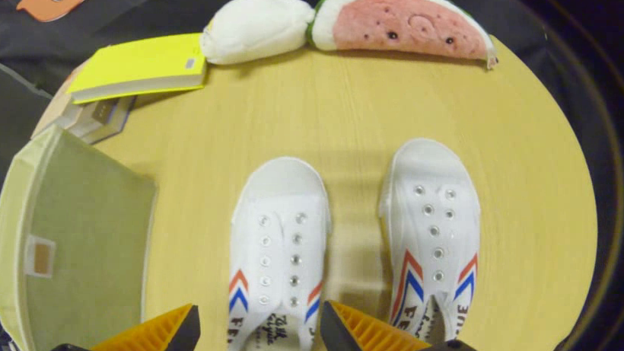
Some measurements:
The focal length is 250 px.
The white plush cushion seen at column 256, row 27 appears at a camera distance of 27 cm.
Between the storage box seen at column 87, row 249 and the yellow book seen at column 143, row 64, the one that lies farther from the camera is the yellow book.
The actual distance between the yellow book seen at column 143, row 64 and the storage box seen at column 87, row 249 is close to 35 cm.
